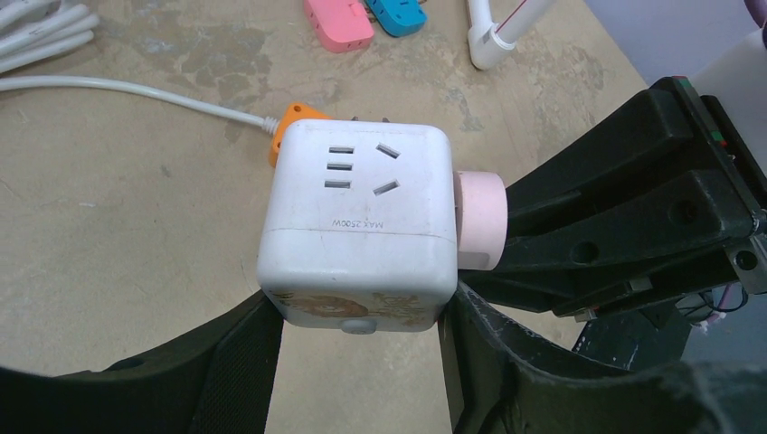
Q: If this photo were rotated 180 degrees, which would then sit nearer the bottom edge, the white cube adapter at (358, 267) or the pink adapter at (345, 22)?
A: The pink adapter.
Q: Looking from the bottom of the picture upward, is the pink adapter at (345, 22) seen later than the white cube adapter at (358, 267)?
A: Yes.
